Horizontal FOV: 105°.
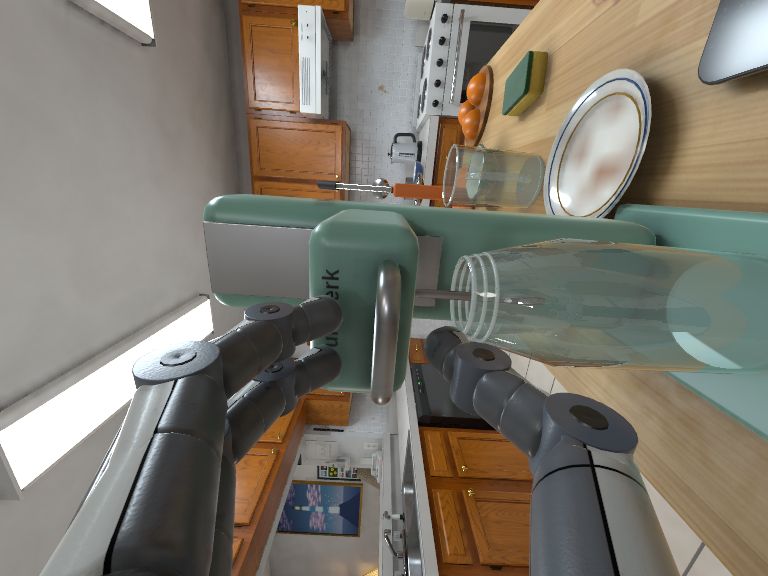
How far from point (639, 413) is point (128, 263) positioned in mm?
1930

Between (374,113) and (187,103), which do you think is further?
(374,113)

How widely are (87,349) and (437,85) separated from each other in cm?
221.5

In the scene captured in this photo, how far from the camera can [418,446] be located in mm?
1692

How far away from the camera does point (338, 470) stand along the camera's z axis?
12.565ft

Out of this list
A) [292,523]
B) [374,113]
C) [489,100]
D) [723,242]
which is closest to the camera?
[723,242]

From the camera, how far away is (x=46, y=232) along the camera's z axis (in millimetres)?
1101

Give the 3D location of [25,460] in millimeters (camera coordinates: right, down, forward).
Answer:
(-1230, 592, 1019)

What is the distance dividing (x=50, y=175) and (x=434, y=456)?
2100 millimetres

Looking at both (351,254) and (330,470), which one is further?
(330,470)

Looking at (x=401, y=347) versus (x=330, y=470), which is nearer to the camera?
(x=401, y=347)

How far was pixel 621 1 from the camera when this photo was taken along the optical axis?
13.00 inches

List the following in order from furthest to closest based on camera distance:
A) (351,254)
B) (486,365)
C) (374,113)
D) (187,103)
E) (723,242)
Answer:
(374,113) > (187,103) > (723,242) > (351,254) > (486,365)

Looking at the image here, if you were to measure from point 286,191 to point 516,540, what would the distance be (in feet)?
7.928

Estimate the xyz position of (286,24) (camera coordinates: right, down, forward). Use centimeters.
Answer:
(-62.0, -167.6, 189.0)

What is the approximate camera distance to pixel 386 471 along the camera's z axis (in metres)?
2.168

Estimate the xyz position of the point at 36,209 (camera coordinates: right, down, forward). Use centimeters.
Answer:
(-124.5, -28.1, 106.4)

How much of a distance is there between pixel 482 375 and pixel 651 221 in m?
0.274

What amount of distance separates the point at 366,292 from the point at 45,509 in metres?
1.868

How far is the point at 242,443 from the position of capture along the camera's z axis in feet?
0.278

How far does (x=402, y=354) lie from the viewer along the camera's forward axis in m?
0.157

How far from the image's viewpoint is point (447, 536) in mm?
1265

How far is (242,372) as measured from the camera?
8.0 centimetres
